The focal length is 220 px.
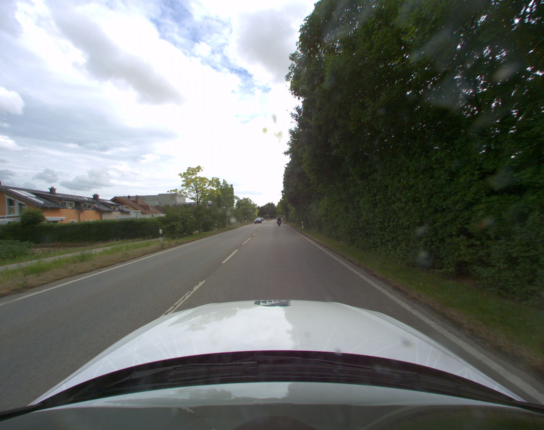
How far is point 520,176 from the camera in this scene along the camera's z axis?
330 cm

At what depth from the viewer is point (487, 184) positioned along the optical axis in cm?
385

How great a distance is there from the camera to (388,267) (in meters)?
6.10

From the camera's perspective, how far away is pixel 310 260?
757cm

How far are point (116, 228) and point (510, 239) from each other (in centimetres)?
2526

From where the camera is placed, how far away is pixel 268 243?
1243cm

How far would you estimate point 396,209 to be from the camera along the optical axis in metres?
6.76

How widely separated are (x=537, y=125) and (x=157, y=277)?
835 cm

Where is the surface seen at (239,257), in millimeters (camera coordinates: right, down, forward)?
(-1243, 1579, 8351)

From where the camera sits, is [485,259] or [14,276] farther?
[14,276]

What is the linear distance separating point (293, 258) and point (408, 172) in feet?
14.5

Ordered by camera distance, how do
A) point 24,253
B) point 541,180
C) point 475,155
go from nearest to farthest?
point 541,180, point 475,155, point 24,253

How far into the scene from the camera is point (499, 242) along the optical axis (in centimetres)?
387

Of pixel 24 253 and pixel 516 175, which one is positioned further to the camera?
pixel 24 253

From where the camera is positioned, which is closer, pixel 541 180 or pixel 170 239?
pixel 541 180

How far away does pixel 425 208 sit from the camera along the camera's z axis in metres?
5.57

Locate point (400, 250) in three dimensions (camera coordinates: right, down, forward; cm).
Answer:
(365, 101, 632)

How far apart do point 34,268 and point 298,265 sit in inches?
319

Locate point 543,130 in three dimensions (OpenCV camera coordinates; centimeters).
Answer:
(425, -131, 352)

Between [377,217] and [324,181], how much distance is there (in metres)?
5.19

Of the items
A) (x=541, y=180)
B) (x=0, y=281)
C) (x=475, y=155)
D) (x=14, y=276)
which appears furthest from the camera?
(x=14, y=276)

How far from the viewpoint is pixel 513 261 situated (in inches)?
147

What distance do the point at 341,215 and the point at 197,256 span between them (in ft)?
23.1
